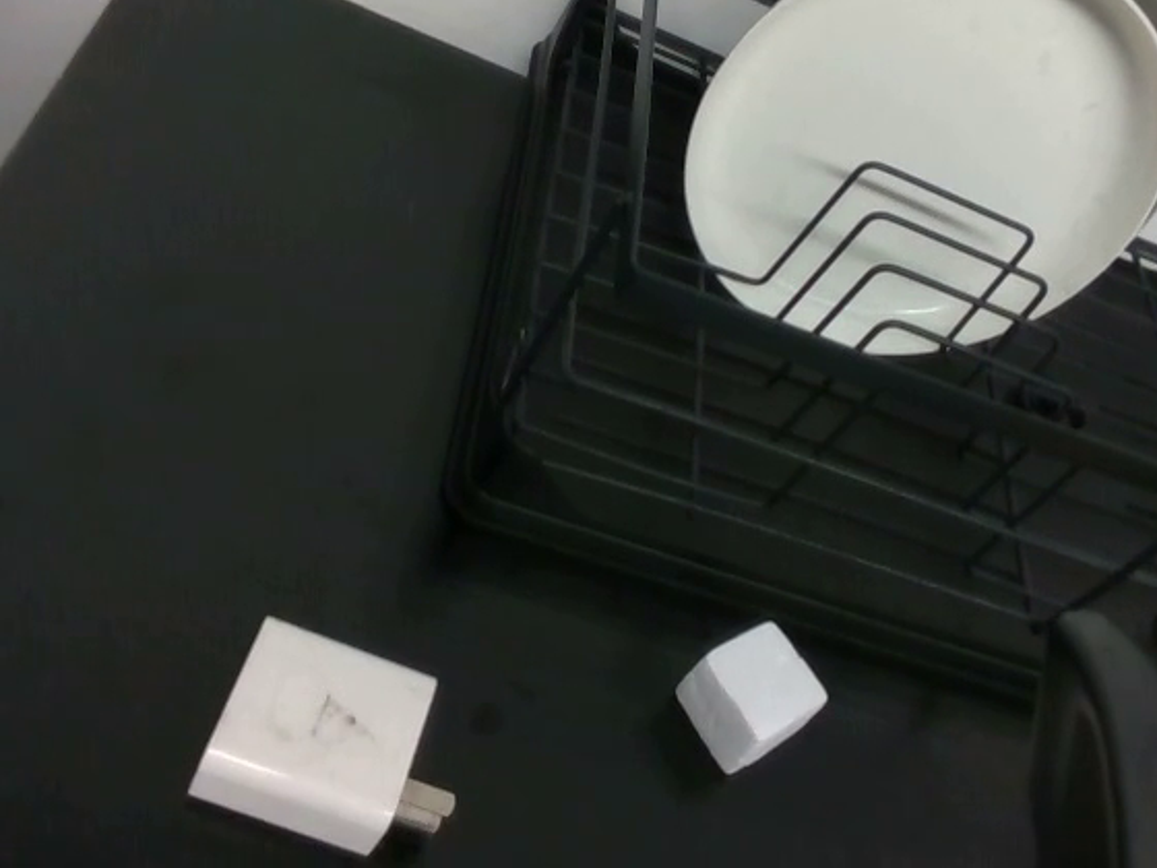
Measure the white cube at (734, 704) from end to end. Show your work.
Actual size ~ 4.4 cm
Edges: (697, 731), (801, 659)
Apparent size = sqrt((801 - 697)**2 + (731 - 659)**2) = 126 px
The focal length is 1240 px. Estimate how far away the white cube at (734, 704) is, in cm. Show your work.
Depth = focal length * actual size / apparent size = 1240 * 4.4 / 126 = 43.3 cm
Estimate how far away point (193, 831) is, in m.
0.351
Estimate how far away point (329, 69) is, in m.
0.606
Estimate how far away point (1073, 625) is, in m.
0.108
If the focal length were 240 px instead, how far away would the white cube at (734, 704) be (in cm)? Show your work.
Depth = focal length * actual size / apparent size = 240 * 4.4 / 126 = 8.4 cm
